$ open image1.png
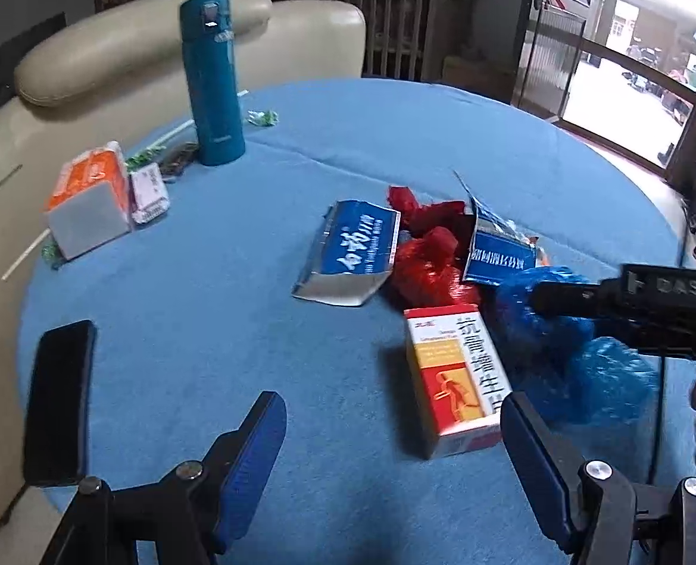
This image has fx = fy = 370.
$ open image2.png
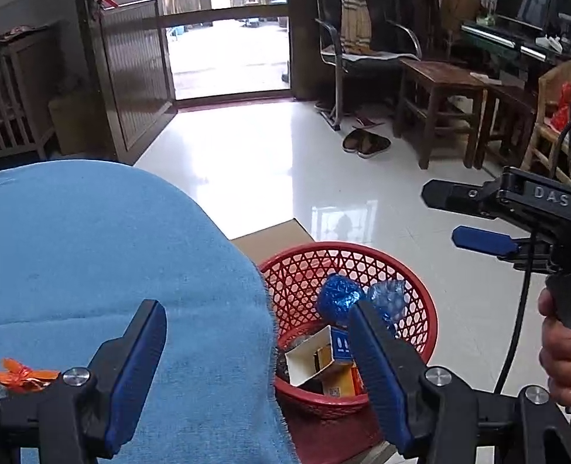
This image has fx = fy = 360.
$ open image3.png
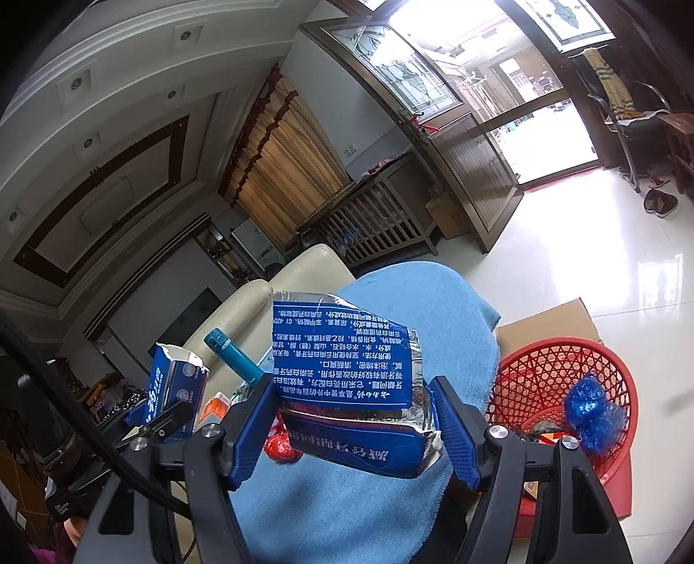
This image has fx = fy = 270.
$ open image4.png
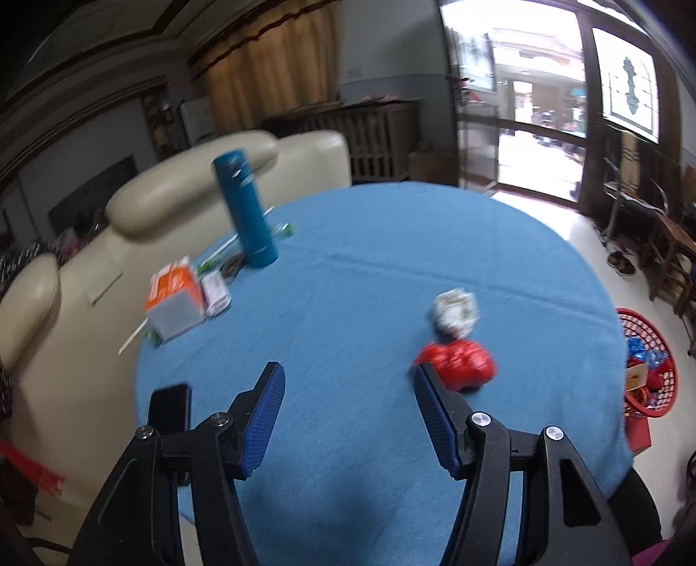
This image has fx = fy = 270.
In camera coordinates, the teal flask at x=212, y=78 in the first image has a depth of 36.6 centimetres.
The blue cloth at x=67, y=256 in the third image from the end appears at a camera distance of 41.3 centimetres.
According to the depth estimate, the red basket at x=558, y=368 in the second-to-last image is 29.8 centimetres from the camera.
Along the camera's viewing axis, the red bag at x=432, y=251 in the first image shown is 24.7 centimetres out.
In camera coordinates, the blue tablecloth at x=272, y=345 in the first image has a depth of 25.7 centimetres.
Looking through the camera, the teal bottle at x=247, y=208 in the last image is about 42.1 centimetres away.
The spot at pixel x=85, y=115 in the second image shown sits 188.0 centimetres from the camera.
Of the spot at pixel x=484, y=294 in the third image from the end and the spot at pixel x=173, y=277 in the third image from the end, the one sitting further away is the spot at pixel x=484, y=294 in the third image from the end.
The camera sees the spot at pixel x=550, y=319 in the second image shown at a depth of 19.4 centimetres.
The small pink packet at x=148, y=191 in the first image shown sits 38.1 centimetres from the camera.
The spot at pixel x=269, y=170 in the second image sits 179.5 centimetres from the camera.
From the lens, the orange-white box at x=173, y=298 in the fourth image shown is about 34.9 centimetres away.
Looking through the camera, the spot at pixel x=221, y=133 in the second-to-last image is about 296.8 centimetres away.
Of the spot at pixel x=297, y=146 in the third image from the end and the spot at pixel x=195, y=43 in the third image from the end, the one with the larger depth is the spot at pixel x=195, y=43 in the third image from the end.
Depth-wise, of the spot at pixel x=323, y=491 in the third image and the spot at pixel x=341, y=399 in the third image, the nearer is the spot at pixel x=341, y=399 in the third image.
